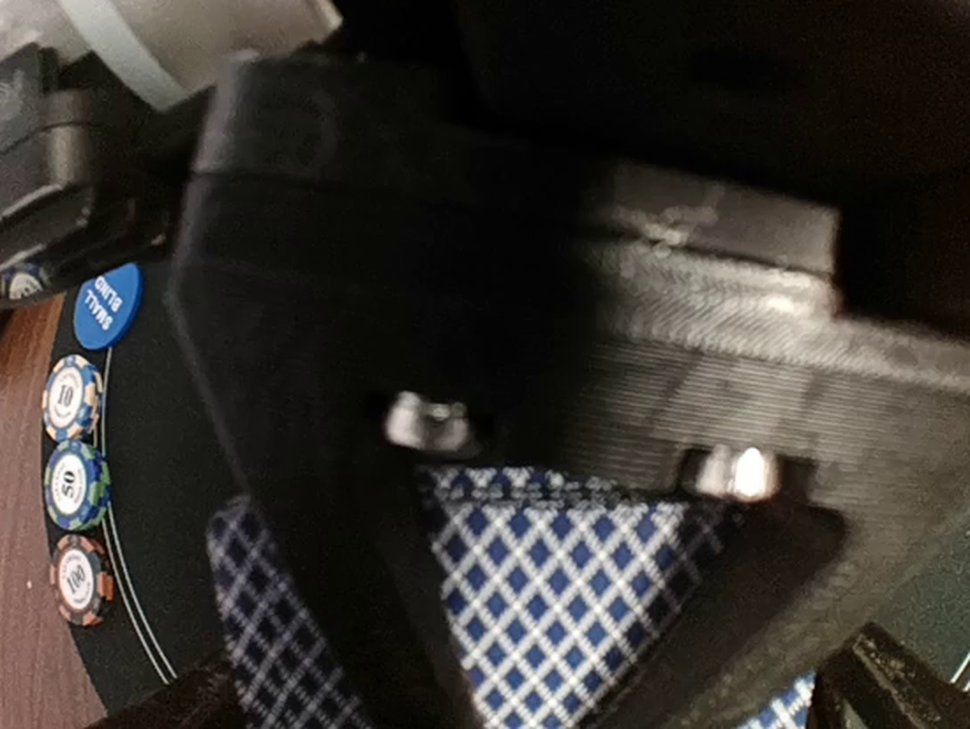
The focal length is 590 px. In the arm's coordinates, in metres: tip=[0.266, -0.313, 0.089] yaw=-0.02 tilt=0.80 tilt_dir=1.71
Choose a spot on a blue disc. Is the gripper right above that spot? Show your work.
Blue disc: pixel (106, 309)
Spot straight below the gripper: (561, 631)
Gap right in the image ~ -0.225 m
Gap up in the image ~ 0.101 m
Image right, in the arm's axes = (cos(yaw), sin(yaw)) = (cos(-0.02), sin(-0.02)) = (1.000, -0.020)
Image up, in the arm's axes = (-sin(yaw), cos(yaw)) = (0.020, 1.000)
Move = gap right * image right + gap up * image up = -0.225 * (1.000, -0.020) + 0.101 * (0.020, 1.000) = (-0.223, 0.106) m
Goal = tip + move = (0.266, -0.313) + (-0.223, 0.106) = (0.043, -0.207) m
Distance to move = sqrt((-0.223)**2 + 0.106**2) = 0.247 m
Lined up (within 0.02 m)? 0.247 >= 0.02, so no
